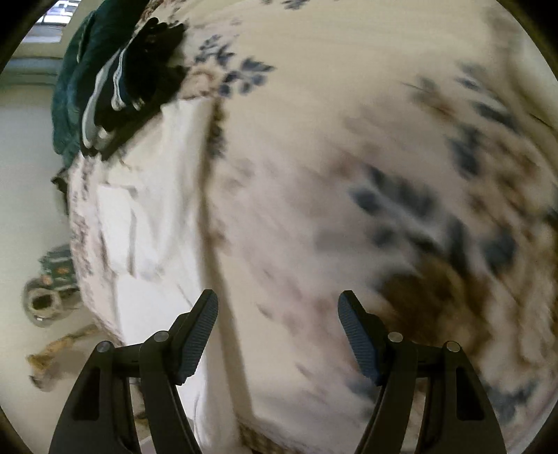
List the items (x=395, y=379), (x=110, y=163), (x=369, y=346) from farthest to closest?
(x=110, y=163) → (x=369, y=346) → (x=395, y=379)

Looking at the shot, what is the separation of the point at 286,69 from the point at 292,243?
7.06 inches

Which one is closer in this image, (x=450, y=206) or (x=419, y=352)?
(x=419, y=352)

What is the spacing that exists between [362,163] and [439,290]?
12.0 cm

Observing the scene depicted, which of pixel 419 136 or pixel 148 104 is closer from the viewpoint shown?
pixel 419 136

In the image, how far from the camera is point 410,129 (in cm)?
13.4

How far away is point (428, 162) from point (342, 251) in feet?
0.336

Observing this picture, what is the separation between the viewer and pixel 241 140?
0.207 metres

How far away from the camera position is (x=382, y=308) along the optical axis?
156 millimetres

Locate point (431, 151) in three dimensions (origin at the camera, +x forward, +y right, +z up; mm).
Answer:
(128, 118, 65)

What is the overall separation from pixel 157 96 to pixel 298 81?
9.34 inches

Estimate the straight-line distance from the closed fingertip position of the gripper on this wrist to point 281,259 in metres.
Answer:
0.069

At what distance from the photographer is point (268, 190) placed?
19.7cm

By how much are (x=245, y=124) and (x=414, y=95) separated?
0.168 m

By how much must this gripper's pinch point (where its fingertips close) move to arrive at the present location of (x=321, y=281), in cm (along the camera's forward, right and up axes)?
(5.1, 3.4, -0.3)

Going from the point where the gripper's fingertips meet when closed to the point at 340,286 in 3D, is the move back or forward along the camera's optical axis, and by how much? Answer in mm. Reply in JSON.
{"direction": "forward", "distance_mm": 43}

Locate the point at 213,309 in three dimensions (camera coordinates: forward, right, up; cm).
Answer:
(10.3, -3.4, -3.8)

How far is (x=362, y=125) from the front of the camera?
152mm

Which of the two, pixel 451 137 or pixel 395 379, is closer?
pixel 395 379

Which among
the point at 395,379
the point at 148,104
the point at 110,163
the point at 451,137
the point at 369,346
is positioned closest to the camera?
the point at 395,379

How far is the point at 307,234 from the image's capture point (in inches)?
7.21

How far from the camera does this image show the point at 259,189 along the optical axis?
201mm

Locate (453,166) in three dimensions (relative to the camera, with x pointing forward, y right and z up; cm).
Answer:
(12.1, 13.5, 5.4)

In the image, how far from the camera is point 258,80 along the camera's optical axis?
191mm

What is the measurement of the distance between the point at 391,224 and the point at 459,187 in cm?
6.7

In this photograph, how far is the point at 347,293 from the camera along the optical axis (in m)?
0.104

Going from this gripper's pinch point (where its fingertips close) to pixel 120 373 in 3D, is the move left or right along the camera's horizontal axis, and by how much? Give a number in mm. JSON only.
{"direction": "left", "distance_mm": 64}
